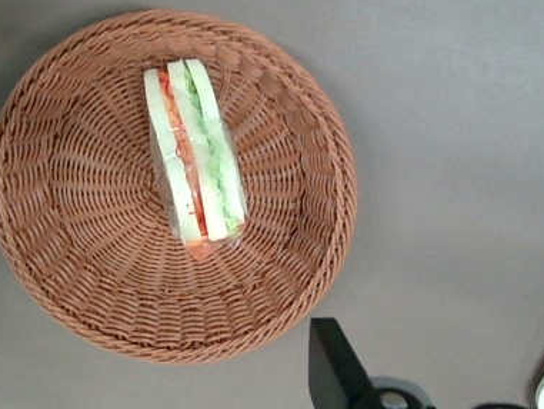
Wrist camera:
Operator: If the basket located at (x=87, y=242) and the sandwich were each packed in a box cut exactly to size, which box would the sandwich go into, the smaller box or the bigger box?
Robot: the smaller box
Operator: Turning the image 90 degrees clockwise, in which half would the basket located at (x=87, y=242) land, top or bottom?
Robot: top
